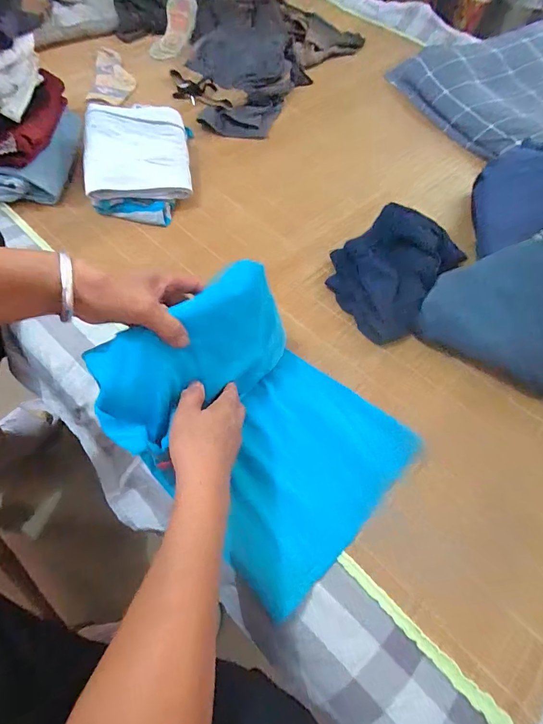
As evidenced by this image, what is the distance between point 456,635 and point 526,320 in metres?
0.384

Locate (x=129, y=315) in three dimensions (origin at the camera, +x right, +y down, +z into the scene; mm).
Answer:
(-127, -42, 331)

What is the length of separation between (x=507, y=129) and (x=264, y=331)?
2.632ft

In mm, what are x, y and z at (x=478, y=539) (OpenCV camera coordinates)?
(230, 197, 410)

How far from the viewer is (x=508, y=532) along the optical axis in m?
0.413

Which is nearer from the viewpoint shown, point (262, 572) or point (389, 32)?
point (262, 572)

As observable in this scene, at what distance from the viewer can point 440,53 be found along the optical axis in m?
0.922

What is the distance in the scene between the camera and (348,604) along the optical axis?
0.372 m

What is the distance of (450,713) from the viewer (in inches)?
12.91

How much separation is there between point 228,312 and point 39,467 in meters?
0.635

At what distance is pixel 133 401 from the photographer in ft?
1.169

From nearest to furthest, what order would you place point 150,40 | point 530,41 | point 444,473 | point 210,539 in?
point 210,539
point 444,473
point 530,41
point 150,40

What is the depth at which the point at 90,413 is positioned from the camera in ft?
1.564

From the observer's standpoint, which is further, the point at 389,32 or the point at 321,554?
the point at 389,32

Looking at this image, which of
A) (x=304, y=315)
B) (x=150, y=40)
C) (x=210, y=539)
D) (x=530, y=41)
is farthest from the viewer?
(x=150, y=40)

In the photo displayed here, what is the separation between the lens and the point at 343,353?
544mm

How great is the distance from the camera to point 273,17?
0.985 meters

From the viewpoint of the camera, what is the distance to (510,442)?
475 millimetres

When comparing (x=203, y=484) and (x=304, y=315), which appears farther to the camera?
(x=304, y=315)

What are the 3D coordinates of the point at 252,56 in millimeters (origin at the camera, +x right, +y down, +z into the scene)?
(-54, -840, 1016)

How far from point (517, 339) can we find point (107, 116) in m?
0.793

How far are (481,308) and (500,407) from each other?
13.9 cm

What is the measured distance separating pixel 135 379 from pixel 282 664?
0.309 m
